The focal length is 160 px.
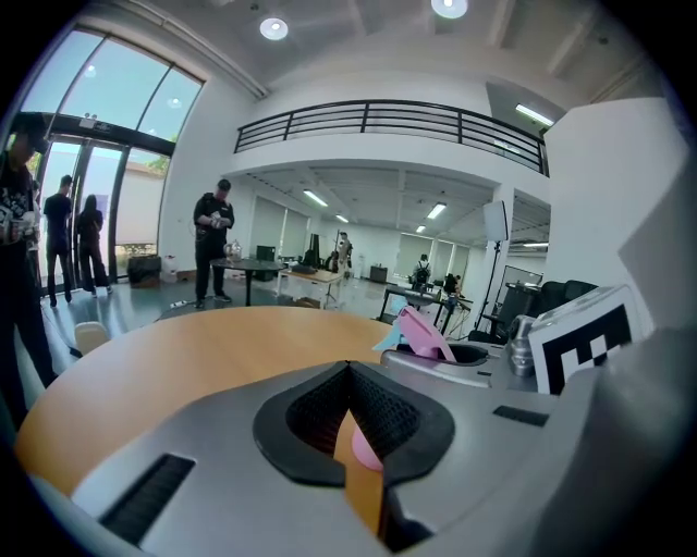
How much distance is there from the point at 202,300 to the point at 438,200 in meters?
4.83

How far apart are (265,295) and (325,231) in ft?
11.93

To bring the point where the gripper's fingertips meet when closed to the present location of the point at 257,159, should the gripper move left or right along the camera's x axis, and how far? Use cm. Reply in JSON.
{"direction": "left", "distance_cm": 170.4}

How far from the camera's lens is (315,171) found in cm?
298.3

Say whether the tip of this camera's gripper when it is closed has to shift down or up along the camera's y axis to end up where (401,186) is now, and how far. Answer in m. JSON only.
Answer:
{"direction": "up", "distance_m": 1.889}

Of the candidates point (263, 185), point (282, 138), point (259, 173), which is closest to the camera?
point (282, 138)

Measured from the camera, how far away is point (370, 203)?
15.090 ft

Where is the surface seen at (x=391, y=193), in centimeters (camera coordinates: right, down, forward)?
(99.7, -201.2, 342.4)

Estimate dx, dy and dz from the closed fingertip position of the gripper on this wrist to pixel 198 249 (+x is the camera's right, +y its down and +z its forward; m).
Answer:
(-2.013, -0.477, 1.637)

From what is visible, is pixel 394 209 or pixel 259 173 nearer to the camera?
pixel 259 173

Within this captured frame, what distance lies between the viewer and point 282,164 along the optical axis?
7.814 ft

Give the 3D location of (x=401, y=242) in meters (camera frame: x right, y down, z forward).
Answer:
(1.795, -1.311, 5.288)

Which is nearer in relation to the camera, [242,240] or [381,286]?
[242,240]

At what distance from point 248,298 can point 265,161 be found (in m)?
2.54

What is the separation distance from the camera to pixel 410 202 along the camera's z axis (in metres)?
3.78

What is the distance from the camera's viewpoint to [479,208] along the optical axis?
9.278 feet

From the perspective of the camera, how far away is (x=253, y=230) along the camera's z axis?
422.6 cm

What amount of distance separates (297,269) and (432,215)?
10.974 ft

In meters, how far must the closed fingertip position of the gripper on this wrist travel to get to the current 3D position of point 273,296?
3.33

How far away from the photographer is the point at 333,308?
3.48m

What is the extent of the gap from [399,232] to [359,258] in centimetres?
160.7

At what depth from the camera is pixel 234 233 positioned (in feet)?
11.71

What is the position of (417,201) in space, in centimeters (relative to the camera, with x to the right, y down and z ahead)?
(166.8, -189.8, 353.3)

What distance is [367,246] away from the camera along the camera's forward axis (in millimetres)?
5593

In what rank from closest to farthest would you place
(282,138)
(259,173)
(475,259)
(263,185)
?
1. (282,138)
2. (259,173)
3. (263,185)
4. (475,259)

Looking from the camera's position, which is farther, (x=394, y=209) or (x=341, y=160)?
(x=394, y=209)

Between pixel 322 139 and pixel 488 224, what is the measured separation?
255.3 centimetres
